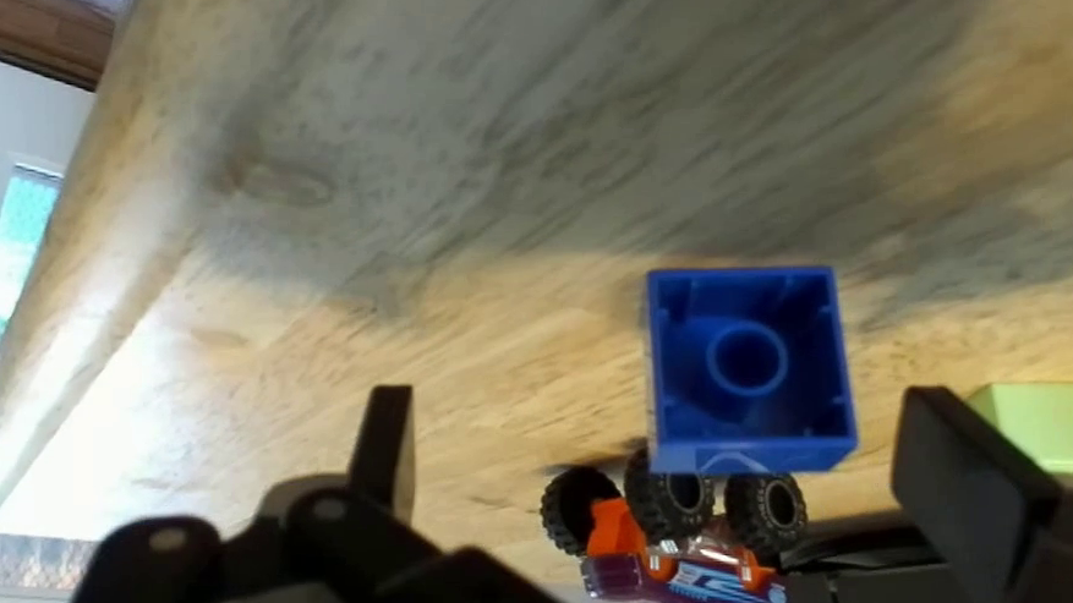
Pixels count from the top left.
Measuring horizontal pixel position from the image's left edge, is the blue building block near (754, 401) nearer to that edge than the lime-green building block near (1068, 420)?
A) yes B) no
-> A) yes
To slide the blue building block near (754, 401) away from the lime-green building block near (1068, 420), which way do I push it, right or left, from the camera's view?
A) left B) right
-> A) left
